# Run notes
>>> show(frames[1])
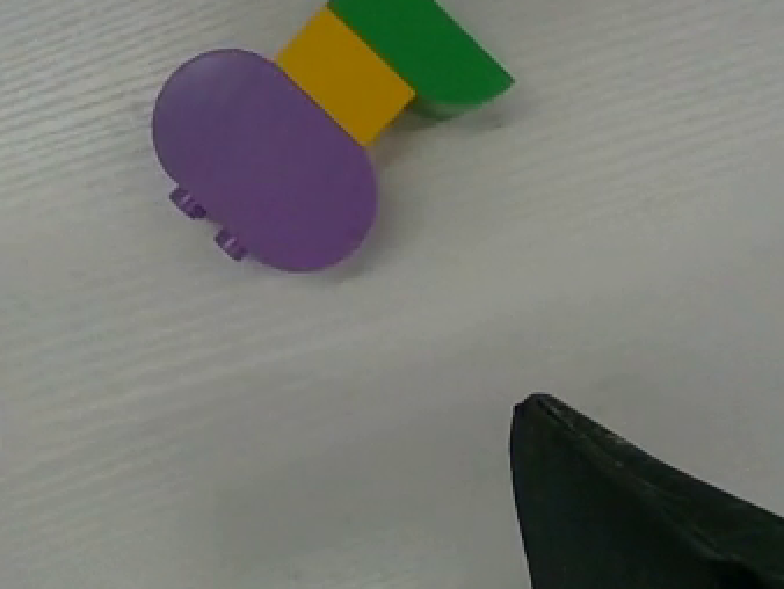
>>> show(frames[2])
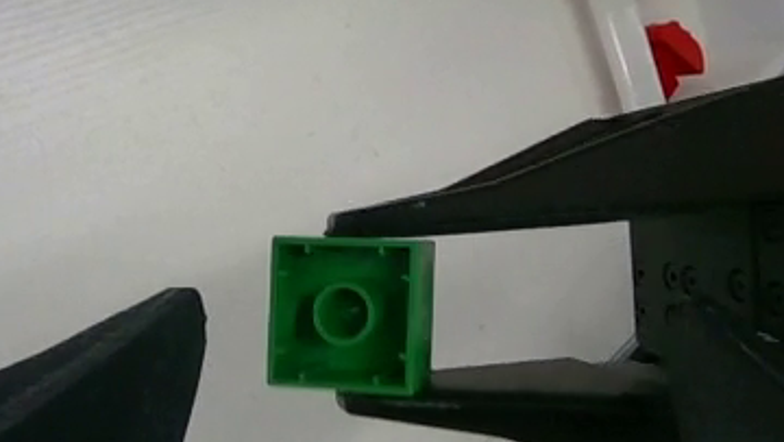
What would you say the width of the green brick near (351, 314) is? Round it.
4 centimeters
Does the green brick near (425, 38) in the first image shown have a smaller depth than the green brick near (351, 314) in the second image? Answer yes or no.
no
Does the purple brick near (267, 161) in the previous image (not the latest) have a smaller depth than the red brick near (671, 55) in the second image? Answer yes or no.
yes
